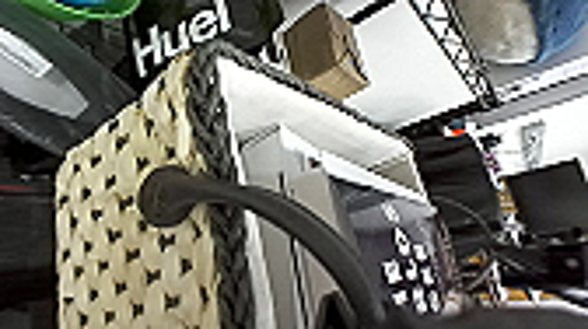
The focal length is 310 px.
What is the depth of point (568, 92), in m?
1.647
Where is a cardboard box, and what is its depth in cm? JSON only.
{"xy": [323, 43], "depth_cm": 62.4}
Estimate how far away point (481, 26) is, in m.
0.411
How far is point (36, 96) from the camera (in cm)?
36.5
